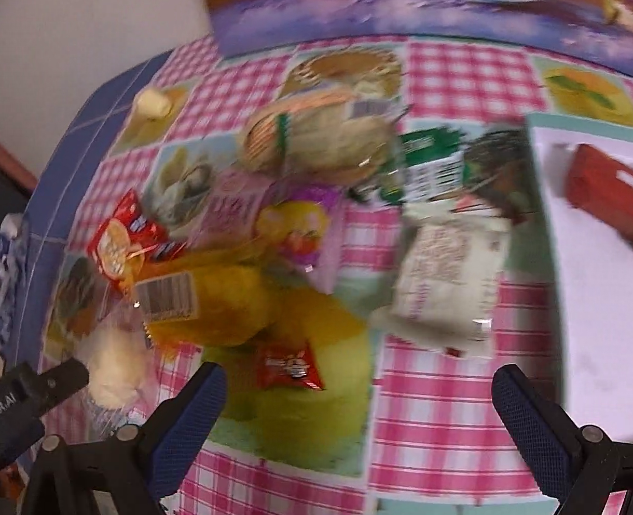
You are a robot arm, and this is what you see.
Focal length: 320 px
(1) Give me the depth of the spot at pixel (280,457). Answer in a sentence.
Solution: The spot at pixel (280,457) is at a depth of 15.5 centimetres.
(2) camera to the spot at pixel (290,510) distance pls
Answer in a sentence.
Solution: The spot at pixel (290,510) has a depth from the camera of 14.0 centimetres.
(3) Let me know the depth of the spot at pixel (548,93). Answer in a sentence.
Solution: Measured from the camera, the spot at pixel (548,93) is 19.6 centimetres away.
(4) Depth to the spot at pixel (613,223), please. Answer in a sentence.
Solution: From the lens, the spot at pixel (613,223) is about 13.6 centimetres away.
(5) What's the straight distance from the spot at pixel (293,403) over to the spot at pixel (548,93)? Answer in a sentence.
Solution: The spot at pixel (293,403) and the spot at pixel (548,93) sit about 31.1 centimetres from each other.
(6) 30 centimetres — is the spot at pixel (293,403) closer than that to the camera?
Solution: yes
